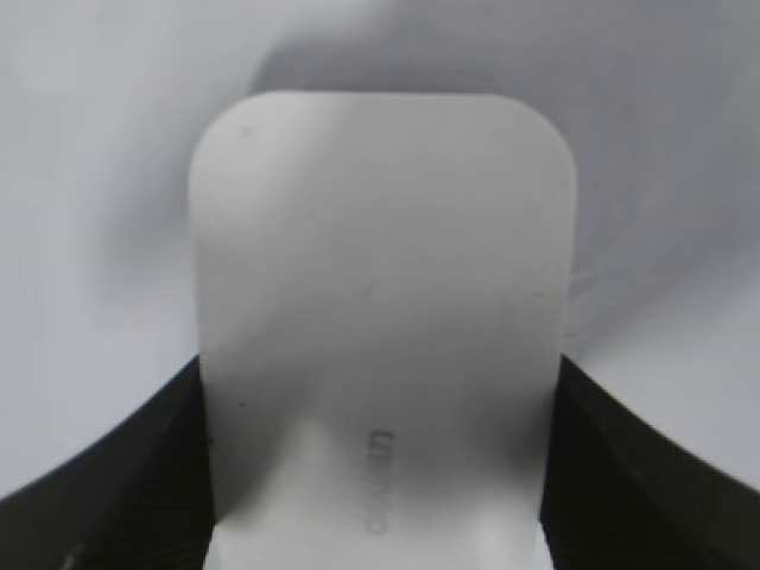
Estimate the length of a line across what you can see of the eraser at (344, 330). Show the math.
True size ~ 5.9 cm
Edge pixels: (198, 330), (562, 330)
Size in the image = 562 - 198 = 364 px
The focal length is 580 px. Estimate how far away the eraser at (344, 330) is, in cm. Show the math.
Distance from the camera = focal length * true size / size in the image = 580 * 5.9 / 364 = 9.4 cm
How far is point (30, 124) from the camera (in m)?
0.137
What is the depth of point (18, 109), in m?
0.136
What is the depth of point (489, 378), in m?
0.096
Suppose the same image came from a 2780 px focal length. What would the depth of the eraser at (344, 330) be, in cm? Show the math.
Distance from the camera = focal length * true size / size in the image = 2780 * 5.9 / 364 = 45.1 cm
